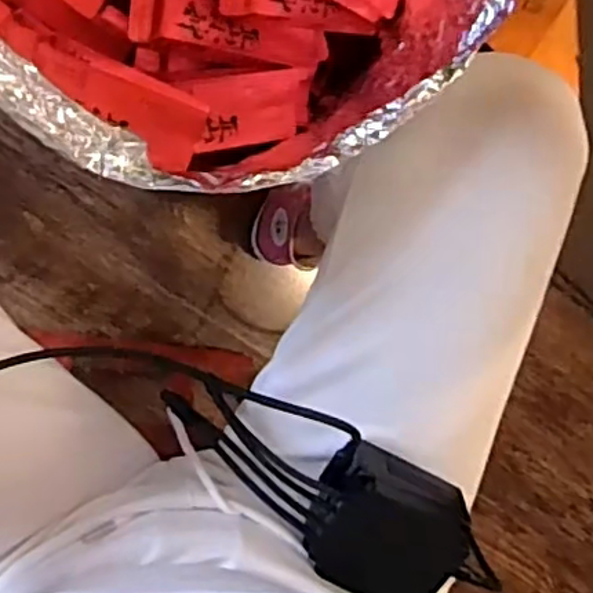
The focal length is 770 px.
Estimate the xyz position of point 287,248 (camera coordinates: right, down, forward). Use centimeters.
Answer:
(-1.3, -5.3, 82.3)

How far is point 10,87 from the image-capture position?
355 millimetres

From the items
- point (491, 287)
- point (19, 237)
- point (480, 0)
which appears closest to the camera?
point (480, 0)

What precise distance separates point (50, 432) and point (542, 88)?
0.37 meters

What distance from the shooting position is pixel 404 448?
0.50 m

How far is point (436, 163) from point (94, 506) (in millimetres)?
302

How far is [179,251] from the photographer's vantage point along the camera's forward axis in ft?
2.84

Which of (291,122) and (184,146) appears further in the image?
(291,122)

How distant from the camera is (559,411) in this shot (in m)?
1.09

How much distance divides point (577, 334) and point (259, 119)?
665mm

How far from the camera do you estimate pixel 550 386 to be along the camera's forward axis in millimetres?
1082

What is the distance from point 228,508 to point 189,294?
42.7 cm

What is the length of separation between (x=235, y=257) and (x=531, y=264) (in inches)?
17.62

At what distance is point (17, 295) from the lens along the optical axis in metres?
0.82

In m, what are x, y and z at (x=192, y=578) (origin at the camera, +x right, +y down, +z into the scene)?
(-0.062, 0.160, 0.446)

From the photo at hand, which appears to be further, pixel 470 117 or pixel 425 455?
pixel 425 455

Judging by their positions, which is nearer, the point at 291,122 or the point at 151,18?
the point at 151,18

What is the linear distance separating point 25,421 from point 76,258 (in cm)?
38.1

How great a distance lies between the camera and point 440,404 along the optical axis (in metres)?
0.49

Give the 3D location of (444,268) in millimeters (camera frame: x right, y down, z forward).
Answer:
(85, -18, 466)

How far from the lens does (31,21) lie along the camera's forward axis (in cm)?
48.4

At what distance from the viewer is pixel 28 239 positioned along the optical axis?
0.81 metres

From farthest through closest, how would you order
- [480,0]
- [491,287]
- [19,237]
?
1. [19,237]
2. [491,287]
3. [480,0]
